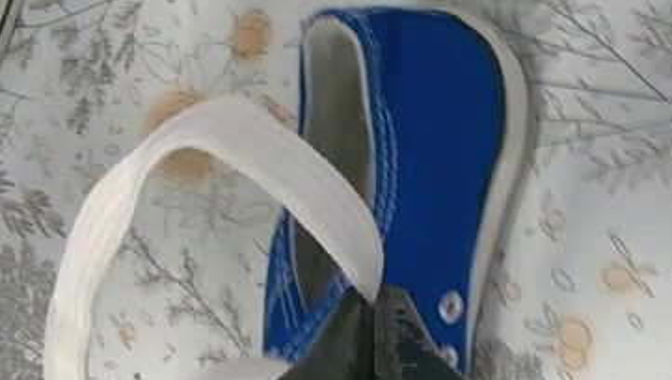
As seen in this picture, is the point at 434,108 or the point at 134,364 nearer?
the point at 434,108

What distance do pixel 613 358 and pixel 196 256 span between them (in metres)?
0.17

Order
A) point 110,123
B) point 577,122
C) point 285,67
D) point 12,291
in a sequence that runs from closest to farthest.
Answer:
1. point 577,122
2. point 285,67
3. point 110,123
4. point 12,291

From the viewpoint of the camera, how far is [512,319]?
268 mm

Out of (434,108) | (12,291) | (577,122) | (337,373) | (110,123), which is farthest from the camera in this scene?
(12,291)

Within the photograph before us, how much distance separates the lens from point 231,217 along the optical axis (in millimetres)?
330

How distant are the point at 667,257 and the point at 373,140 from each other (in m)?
0.10

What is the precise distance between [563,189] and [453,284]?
0.163ft

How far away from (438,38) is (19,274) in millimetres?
272

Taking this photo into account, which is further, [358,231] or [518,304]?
[518,304]

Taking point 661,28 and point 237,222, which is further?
point 237,222

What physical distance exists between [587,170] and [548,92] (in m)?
0.03

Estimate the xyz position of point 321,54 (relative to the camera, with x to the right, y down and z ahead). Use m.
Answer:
(-0.004, -0.035, 0.214)

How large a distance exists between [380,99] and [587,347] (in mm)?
111

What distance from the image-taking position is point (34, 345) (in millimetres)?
403

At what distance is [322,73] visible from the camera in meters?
0.22

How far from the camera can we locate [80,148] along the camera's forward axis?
1.228 feet

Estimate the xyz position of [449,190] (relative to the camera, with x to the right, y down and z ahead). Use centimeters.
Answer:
(3.3, 0.0, 23.2)

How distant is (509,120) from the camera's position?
248mm

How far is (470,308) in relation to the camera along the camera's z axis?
0.831 feet

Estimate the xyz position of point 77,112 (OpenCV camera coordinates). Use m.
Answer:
(-0.117, -0.035, 0.374)

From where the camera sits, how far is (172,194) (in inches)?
13.63

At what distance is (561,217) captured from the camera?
25.6cm
